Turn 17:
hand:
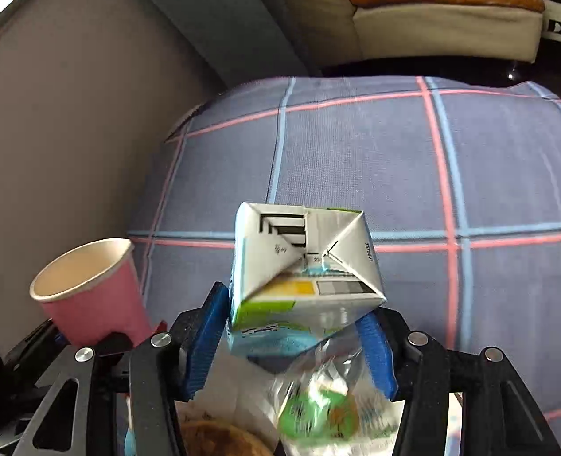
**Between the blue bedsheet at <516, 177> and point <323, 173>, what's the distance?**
18.4 cm

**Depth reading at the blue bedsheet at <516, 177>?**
16.6 cm

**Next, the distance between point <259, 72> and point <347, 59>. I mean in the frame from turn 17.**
32.7 cm

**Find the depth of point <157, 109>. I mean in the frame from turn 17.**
51.3 cm

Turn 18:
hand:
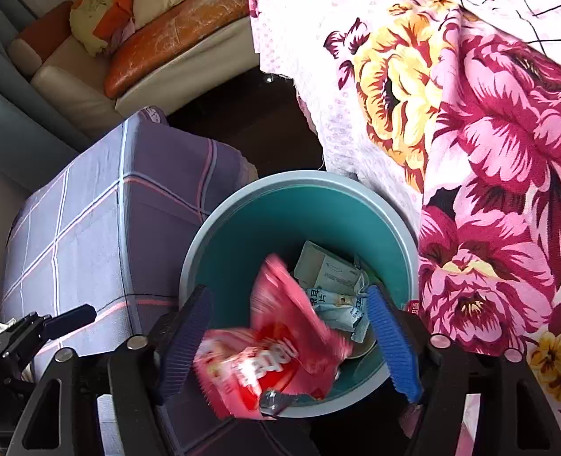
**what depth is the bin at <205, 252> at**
29.0 cm

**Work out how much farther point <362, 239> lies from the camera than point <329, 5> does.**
12.3 cm

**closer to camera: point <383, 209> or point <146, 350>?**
point <146, 350>

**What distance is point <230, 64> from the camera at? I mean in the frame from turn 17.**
57.9 cm

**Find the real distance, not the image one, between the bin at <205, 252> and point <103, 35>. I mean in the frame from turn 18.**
123.5 cm

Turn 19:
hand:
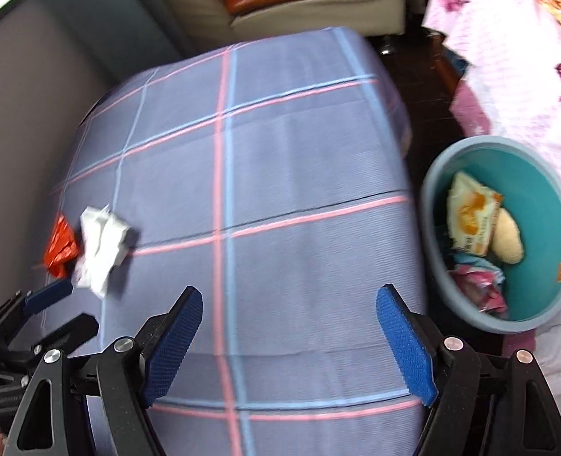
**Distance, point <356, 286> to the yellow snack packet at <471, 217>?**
24.7 cm

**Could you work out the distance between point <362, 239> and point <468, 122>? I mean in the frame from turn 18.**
22.4 cm

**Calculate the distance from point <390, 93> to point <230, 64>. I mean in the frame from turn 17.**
48.4 cm

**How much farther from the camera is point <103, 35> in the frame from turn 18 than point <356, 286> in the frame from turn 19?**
59.4 cm

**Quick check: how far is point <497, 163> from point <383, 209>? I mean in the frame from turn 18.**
13.1 cm

